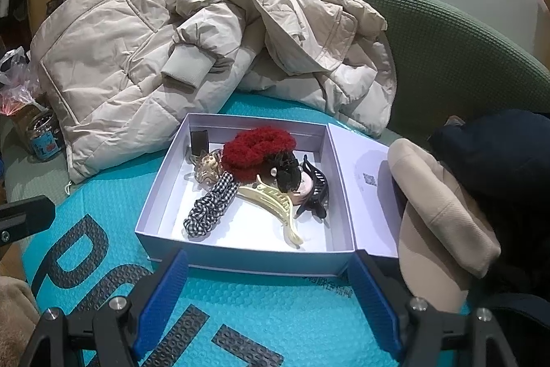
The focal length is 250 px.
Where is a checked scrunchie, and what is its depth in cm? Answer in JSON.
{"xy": [211, 204], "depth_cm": 28.9}
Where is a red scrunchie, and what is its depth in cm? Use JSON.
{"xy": [258, 149], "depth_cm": 35.4}
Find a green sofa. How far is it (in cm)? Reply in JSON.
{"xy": [454, 46], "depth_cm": 34.8}
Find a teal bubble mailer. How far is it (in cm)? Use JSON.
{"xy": [252, 314], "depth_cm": 23.7}
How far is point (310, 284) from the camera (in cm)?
26.7
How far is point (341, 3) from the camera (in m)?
0.41
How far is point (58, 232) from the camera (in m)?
0.26
